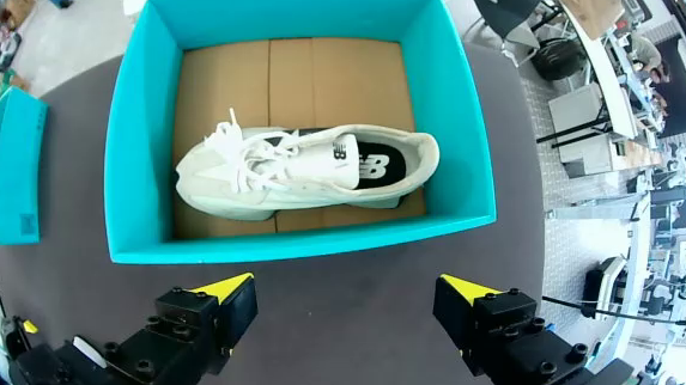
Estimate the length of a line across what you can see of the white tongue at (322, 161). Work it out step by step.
True size: about 6.5 cm
Edge pixels: (287, 161), (358, 161)
Apparent size = 358 - 287 = 71 px
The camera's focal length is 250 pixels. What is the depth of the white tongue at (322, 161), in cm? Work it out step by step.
Distance from the camera = focal length * true size / apparent size = 250 * 6.5 / 71 = 22.9 cm
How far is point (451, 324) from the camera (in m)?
0.09
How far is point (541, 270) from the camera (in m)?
0.41
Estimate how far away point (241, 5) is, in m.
0.24
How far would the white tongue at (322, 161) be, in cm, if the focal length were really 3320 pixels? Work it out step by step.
Distance from the camera = focal length * true size / apparent size = 3320 * 6.5 / 71 = 303.9 cm
